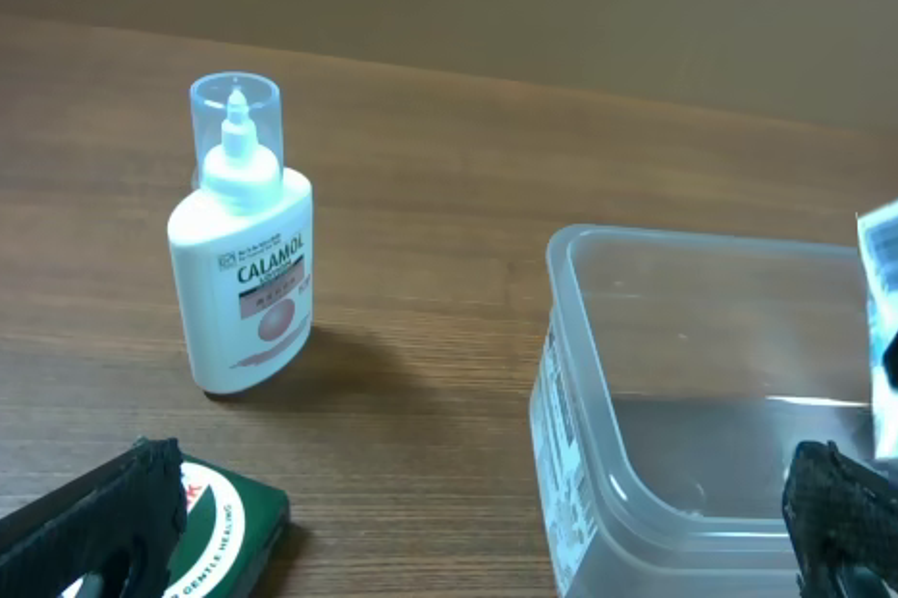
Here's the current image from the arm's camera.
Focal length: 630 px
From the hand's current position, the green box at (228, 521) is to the left.
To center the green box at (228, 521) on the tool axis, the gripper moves 8.7 cm to the left and 10.3 cm down.
